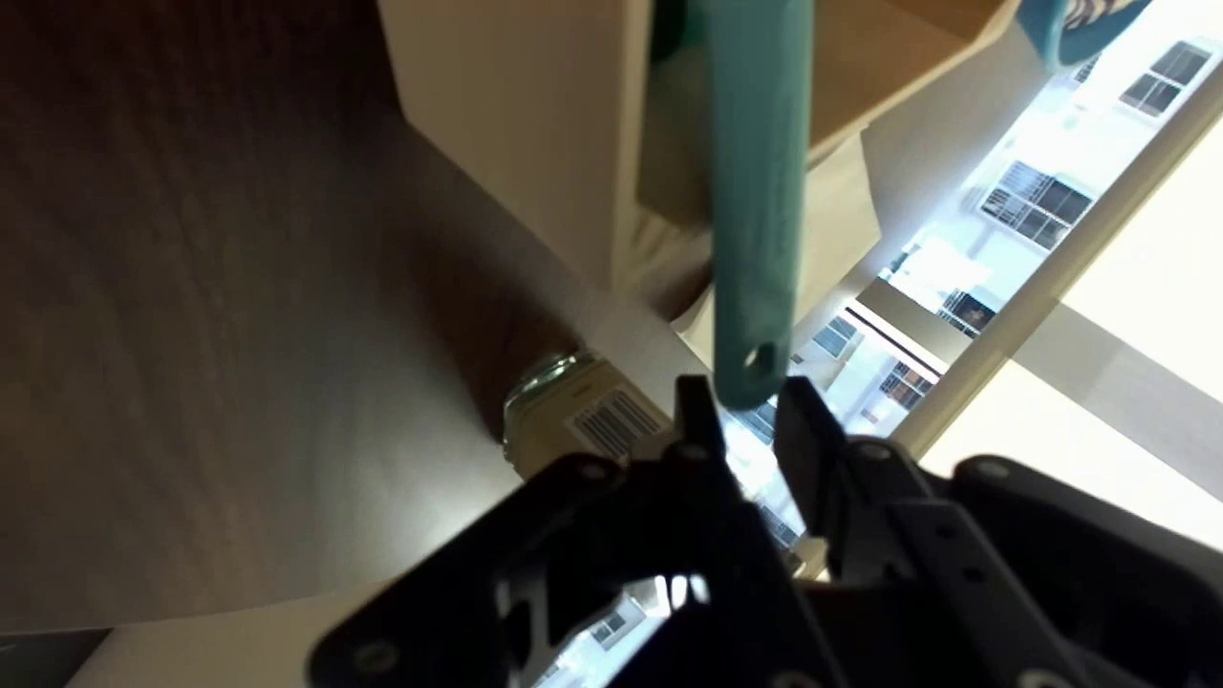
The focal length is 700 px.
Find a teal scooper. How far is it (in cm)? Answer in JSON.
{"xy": [779, 116], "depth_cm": 9.9}
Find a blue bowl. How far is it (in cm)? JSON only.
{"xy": [1051, 34], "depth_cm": 19.1}
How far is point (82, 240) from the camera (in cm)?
11.3
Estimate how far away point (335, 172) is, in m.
0.138
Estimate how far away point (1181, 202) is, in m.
0.753
